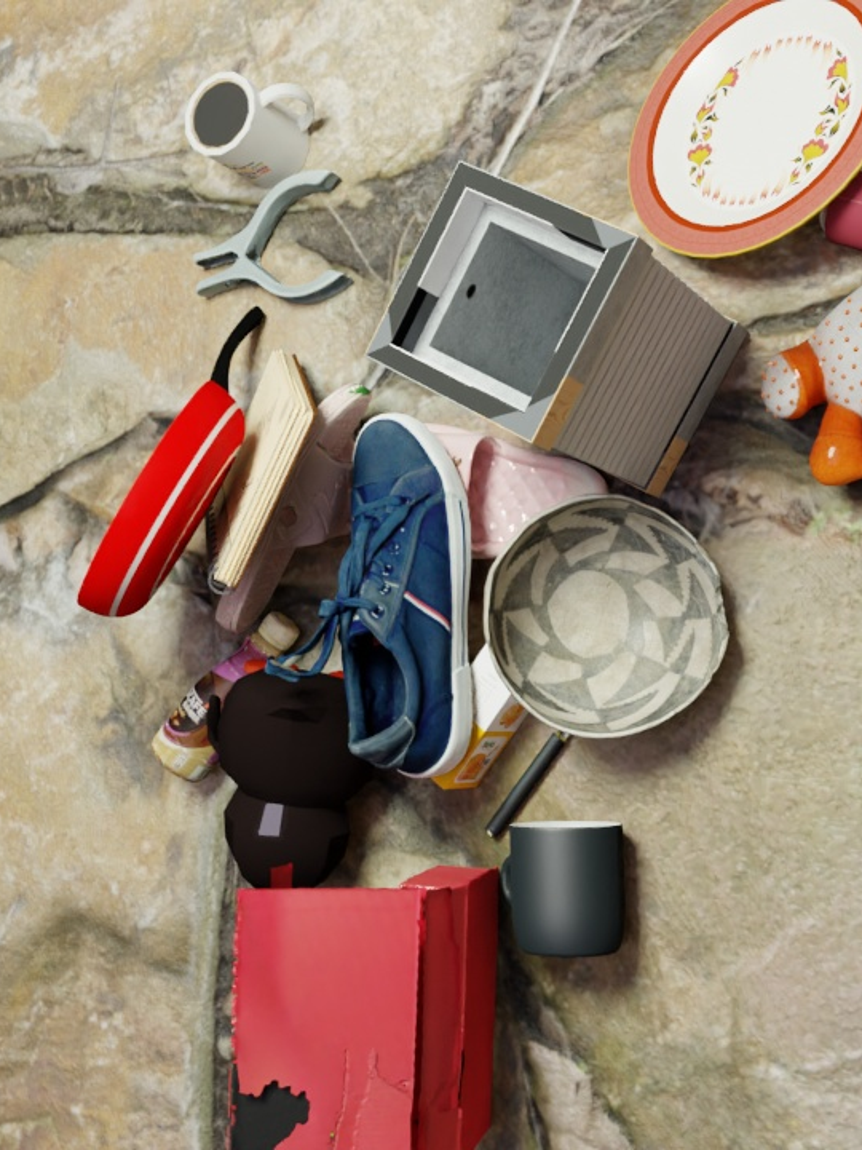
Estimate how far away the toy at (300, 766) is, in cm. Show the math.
Edges: (269, 672), (269, 888)
Physical size across the view ≈ 17.6 cm
Size in pixels = 888 - 672 = 216 px
Focal length ≈ 1460 px
Distance = focal length * physical size / size in pixels = 1460 * 17.6 / 216 = 119.0 cm
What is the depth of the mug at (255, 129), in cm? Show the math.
Edges: (182, 120), (313, 120)
Physical size across the view ≈ 11.7 cm
Size in pixels = 313 - 182 = 131 px
Distance = focal length * physical size / size in pixels = 1460 * 11.7 / 131 = 130.4 cm
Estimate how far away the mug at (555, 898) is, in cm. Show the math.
Edges: (564, 821), (564, 958)
Physical size across the view ≈ 10.4 cm
Size in pixels = 958 - 821 = 137 px
Distance = focal length * physical size / size in pixels = 1460 * 10.4 / 137 = 110.8 cm
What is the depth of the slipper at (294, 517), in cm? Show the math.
Edges: (366, 386), (237, 636)
Physical size across the view ≈ 23.8 cm
Size in pixels = sqrt((366 - 237)^2 + (636 - 386)^2) = 281 px
Distance = focal length * physical size / size in pixels = 1460 * 23.8 / 281 = 123.7 cm
